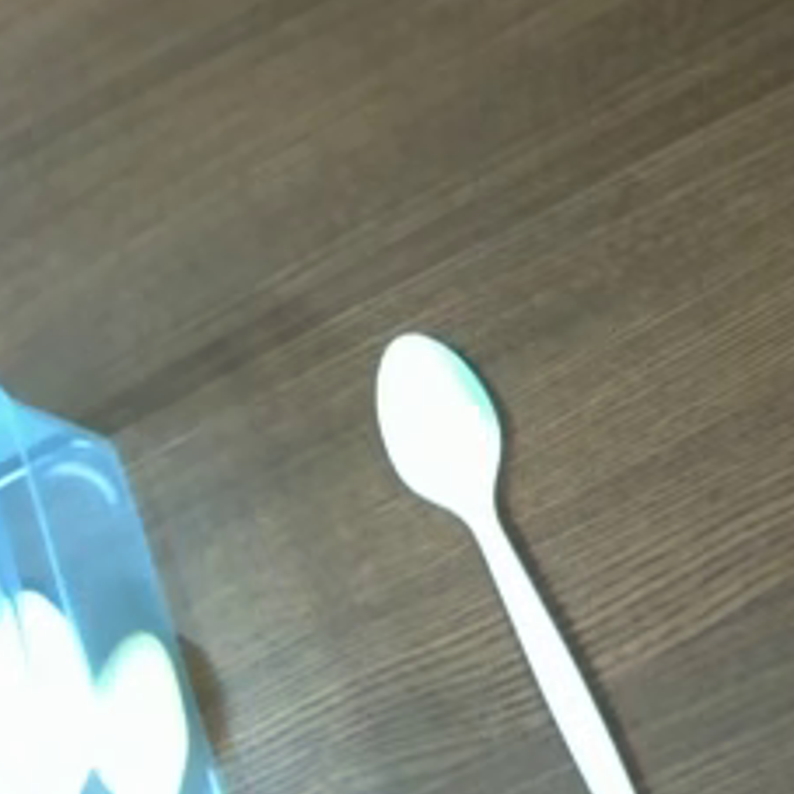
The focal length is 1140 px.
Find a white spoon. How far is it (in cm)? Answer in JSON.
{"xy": [141, 694], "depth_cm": 35.8}
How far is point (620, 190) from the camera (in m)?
0.38
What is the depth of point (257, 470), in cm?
38.4
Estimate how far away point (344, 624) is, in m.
0.36
